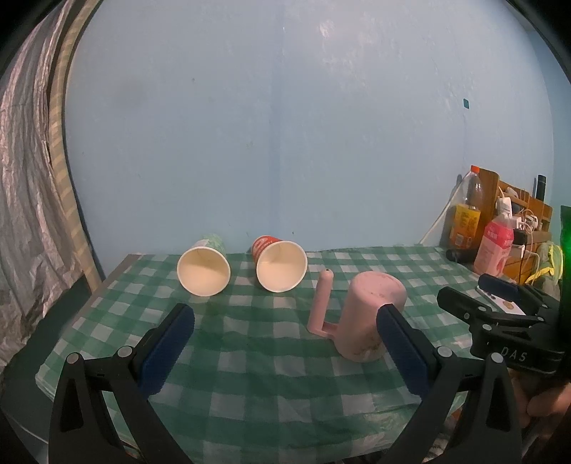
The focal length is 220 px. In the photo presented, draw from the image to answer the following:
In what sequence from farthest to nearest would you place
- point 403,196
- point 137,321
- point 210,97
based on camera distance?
point 403,196
point 210,97
point 137,321

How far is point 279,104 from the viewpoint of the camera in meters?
0.378

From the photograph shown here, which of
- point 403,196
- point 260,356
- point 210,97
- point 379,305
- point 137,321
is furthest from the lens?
point 403,196

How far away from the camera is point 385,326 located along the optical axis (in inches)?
3.70

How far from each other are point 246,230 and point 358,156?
298 millimetres

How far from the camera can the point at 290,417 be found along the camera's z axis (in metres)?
0.163

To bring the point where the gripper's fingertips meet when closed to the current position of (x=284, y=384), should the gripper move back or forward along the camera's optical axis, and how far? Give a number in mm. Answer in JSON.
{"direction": "forward", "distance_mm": 71}

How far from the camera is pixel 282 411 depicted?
17.0 cm

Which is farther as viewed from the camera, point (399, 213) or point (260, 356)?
point (399, 213)

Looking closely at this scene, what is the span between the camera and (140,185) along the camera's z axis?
40.1cm

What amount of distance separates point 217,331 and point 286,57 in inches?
20.25

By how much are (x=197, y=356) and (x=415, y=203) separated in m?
0.585

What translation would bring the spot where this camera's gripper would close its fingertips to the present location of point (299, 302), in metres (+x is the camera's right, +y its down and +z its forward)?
(0.026, 0.063, 0.211)

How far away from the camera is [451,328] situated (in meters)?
0.260

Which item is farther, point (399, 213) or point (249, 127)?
point (399, 213)

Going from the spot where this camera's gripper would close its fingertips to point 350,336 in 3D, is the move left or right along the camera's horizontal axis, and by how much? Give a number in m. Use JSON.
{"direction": "right", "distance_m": 0.077}

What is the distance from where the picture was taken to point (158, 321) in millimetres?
271

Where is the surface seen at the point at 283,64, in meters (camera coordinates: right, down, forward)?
(-0.001, -0.363, 0.341)

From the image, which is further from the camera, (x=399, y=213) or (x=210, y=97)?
(x=399, y=213)

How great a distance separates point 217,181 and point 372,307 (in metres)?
0.371

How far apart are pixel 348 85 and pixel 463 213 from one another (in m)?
0.461

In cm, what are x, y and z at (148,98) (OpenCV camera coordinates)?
(-29.0, -30.5, 32.7)

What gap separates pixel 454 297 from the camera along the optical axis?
128 mm

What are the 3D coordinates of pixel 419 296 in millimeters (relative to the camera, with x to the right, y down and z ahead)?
(256, 105, 349)

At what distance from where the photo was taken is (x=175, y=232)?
0.454 metres

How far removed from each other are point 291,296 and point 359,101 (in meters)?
0.428

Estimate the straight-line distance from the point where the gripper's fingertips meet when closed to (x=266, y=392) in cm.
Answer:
14.0
